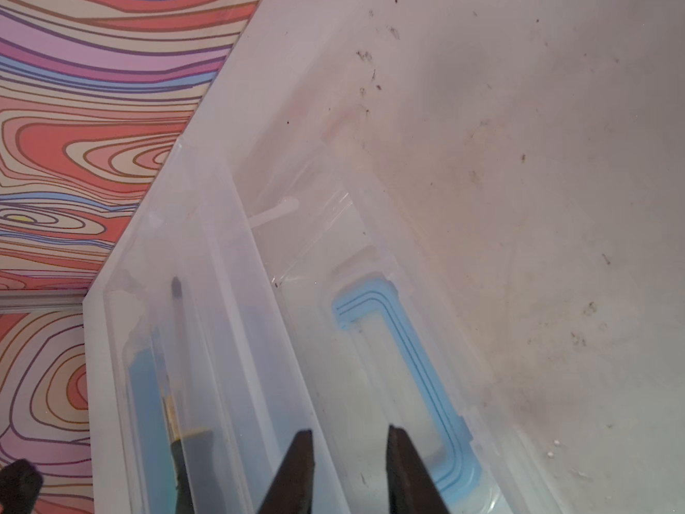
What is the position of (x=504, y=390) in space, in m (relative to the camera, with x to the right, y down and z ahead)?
(0.084, 0.065, 0.181)

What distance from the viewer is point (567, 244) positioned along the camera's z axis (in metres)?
0.165

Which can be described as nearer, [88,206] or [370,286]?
[370,286]

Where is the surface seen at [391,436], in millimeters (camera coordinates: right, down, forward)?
(13, 44, 93)

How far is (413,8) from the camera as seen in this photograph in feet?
0.753

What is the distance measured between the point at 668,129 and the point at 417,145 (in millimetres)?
120

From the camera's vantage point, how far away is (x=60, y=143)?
0.474 meters

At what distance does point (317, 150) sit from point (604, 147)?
0.195m

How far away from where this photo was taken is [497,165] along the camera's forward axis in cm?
18.8

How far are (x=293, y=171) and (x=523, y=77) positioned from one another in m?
0.188

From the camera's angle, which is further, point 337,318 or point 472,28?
point 337,318

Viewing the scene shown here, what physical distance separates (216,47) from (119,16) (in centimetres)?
9.9

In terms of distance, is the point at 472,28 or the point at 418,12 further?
the point at 418,12

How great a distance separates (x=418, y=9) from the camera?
22.6cm

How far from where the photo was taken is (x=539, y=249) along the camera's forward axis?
173 mm

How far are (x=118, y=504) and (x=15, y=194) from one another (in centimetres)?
48.1

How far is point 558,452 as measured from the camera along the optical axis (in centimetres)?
16.4

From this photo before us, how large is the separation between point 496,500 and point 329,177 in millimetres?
220

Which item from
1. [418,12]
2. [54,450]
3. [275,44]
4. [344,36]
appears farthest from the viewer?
[54,450]

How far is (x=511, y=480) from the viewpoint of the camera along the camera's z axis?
6.97 inches

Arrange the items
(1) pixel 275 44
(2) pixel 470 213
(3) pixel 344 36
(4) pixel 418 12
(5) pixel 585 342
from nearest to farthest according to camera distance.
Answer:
(5) pixel 585 342 < (2) pixel 470 213 < (4) pixel 418 12 < (3) pixel 344 36 < (1) pixel 275 44

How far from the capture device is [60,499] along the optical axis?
67.0cm

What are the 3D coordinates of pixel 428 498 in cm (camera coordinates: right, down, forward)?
(1.7, 4.4, 6.9)
